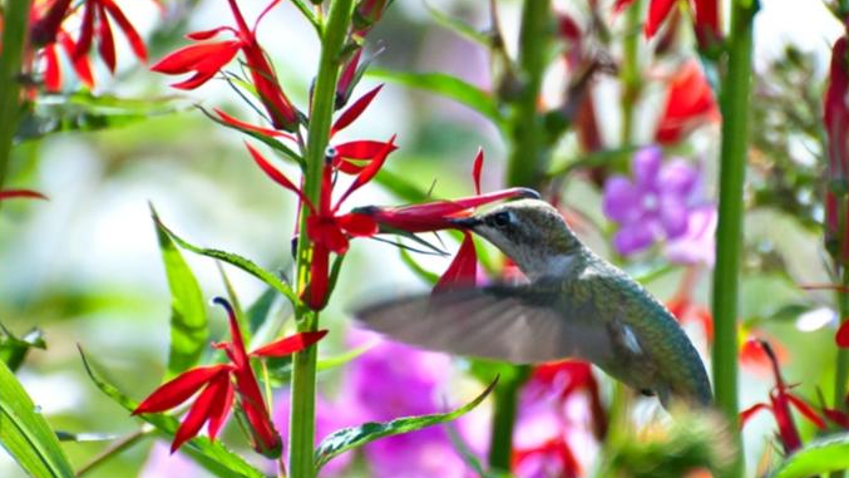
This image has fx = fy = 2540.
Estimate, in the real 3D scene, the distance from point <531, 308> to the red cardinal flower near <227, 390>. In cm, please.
About 10.7 cm
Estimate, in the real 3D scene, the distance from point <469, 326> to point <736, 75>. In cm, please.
About 9.4 cm
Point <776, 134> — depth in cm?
About 69.4 cm
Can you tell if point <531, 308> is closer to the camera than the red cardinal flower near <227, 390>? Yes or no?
No
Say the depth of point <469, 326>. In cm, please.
About 57.4 cm
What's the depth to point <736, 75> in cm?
About 60.6 cm
